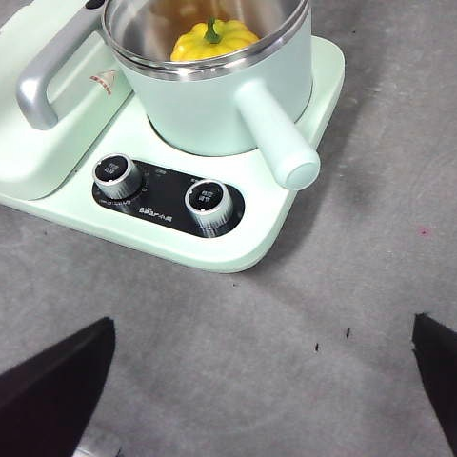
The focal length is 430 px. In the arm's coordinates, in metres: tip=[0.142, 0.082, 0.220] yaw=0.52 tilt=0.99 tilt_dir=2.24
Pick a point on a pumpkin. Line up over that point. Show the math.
Pumpkin: pixel (210, 40)
Where the gripper would land: (325, 442)
Error right in the image ≈ -0.065 m
Error up in the image ≈ 0.285 m
Image right, in the arm's axes = (cos(yaw), sin(yaw)) = (cos(0.52), sin(0.52)) = (0.868, 0.497)
Image up, in the arm's axes = (-sin(yaw), cos(yaw)) = (-0.497, 0.868)
Move = error right × image right + error up × image up = -0.065 × (0.868, 0.497) + 0.285 × (-0.497, 0.868) = (-0.198, 0.215) m
New position = tip + move = (0.142, 0.082) + (-0.198, 0.215) = (-0.056, 0.297) m
Distance to move = √((-0.198)² + 0.215²) = 0.292 m
Lined up before moving (within 0.02 m)? 0.292 ≥ 0.02, so no
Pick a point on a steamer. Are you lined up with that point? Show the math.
Steamer: pixel (219, 106)
Where the gripper would land: (325, 442)
Error right in the image ≈ -0.053 m
Error up in the image ≈ 0.202 m
Image right, in the arm's axes = (cos(yaw), sin(yaw)) = (cos(0.52), sin(0.52)) = (0.868, 0.497)
Image up, in the arm's axes = (-sin(yaw), cos(yaw)) = (-0.497, 0.868)
Move = error right × image right + error up × image up = -0.053 × (0.868, 0.497) + 0.202 × (-0.497, 0.868) = (-0.146, 0.149) m
New position = tip + move = (0.142, 0.082) + (-0.146, 0.149) = (-0.004, 0.231) m
Distance to move = √((-0.146)² + 0.149²) = 0.209 m
Lined up (within 0.02 m)? 0.209 ≥ 0.02, so no
